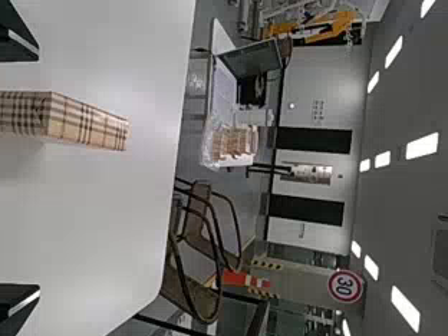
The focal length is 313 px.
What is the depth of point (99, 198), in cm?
45.7
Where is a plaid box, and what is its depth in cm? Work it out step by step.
Position in the image: (9, 112)
Opposite edges: (35, 136), (42, 92)
Size in the image = sqrt((42 - 35)^2 + (136 - 92)^2) = 45 px
Actual size ≈ 3.1 cm
Distance from the camera = focal length * actual size / size in the image = 313 * 3.1 / 45 = 21.6 cm
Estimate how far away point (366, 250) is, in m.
7.467
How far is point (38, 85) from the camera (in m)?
0.334
